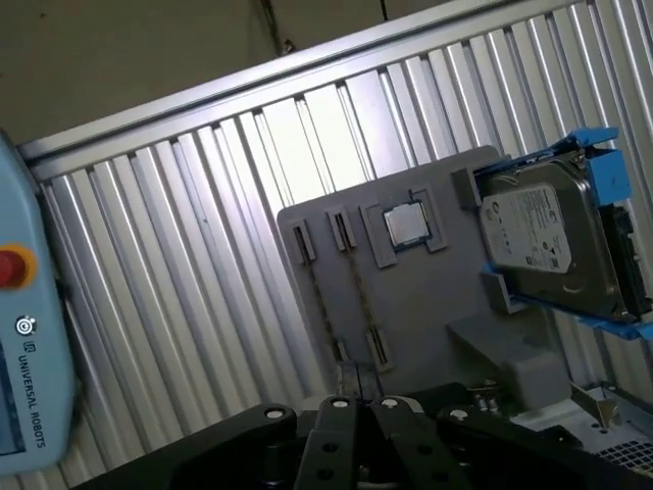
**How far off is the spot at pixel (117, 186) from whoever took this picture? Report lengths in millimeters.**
362mm

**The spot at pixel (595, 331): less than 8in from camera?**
no

